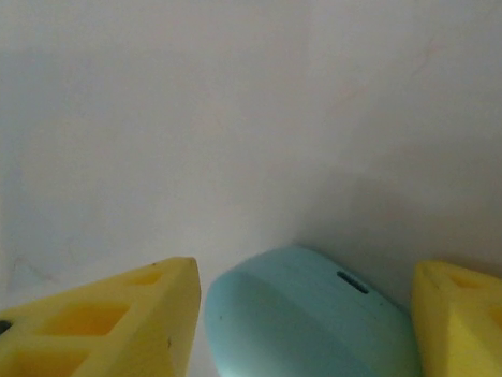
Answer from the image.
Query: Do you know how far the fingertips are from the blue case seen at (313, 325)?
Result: I'd put it at 1.0 centimetres.
